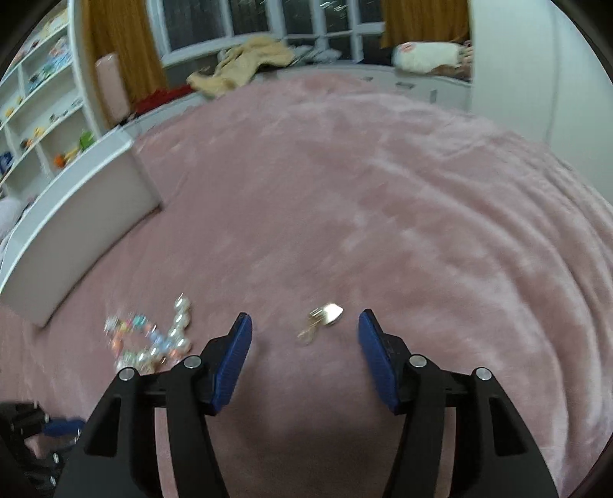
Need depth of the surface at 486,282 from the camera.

around 13.1 cm

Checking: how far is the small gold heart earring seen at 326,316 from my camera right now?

around 13.9 cm

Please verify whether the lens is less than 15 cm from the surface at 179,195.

no

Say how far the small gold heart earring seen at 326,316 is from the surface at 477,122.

around 52.1 cm

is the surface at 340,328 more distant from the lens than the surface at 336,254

no

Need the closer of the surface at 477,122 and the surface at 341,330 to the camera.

the surface at 341,330

